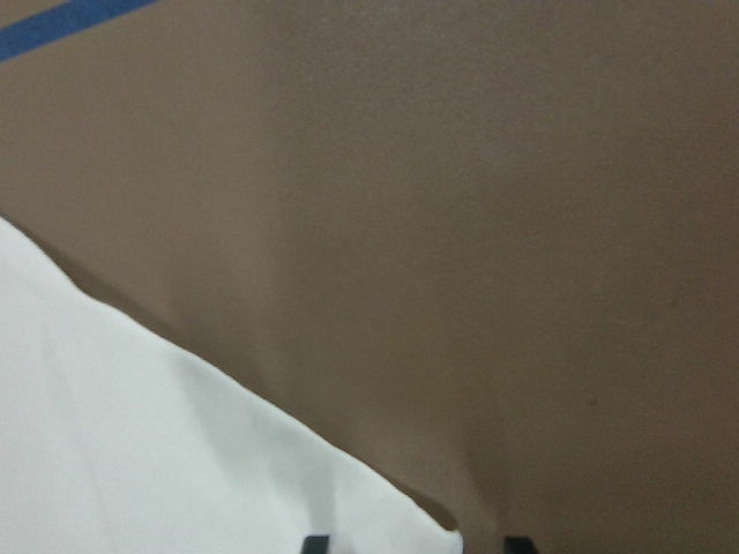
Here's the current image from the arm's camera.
<question>Which is more close to camera, the point at x=605, y=338 or the point at x=79, y=459? Tell me briefly.</question>
<answer>The point at x=605, y=338, I think.</answer>
<question>Distance between the point at x=498, y=241 and the point at x=133, y=156 please
Use meters. Roughly is fine. Tell me briefly.</question>
<answer>Just about 0.12 m.</answer>
<question>Please verify whether the lens is less than 0.3 m from the point at x=125, y=130.</question>
<answer>yes</answer>
<question>What distance is the point at x=133, y=156 from the camera at? Use meters. Roughly is fine. Tell me briefly.</question>
<answer>Maybe 0.17 m.</answer>
<question>Tell me the distance from the viewpoint to the point at x=498, y=241. Use meters. Roughly is fine. Tell me briefly.</question>
<answer>About 0.15 m.</answer>
<question>What is the depth value of the point at x=337, y=500? Use meters. Roughly is fine. Tell me briefly.</question>
<answer>Maybe 0.17 m.</answer>
<question>Report the depth value at the point at x=537, y=500. Use meters. Roughly is fine. Tell me briefly.</question>
<answer>Looks like 0.16 m.</answer>
